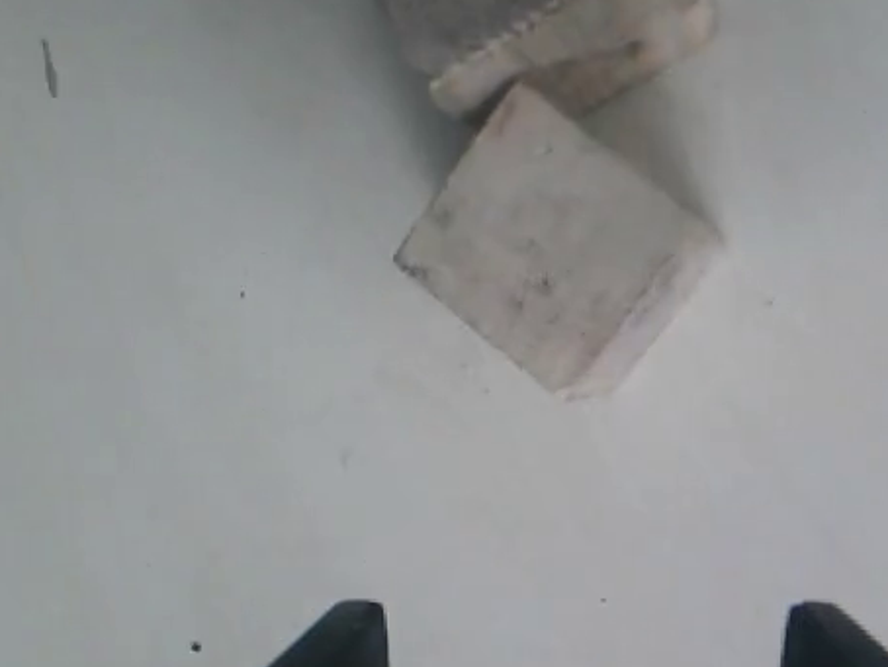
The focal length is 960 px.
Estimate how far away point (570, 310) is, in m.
0.153
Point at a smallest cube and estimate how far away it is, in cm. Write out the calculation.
Position in the image: (548, 245)
Edge pixels: (488, 337), (623, 163)
Span in the image = √((623 - 488)² + (337 - 163)²) = 220 px
True span ≈ 3.5 cm
Distance = focal length × true span / span in the image = 960 × 3.5 / 220 = 15.3 cm
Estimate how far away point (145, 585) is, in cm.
22.5
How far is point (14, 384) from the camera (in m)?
0.231
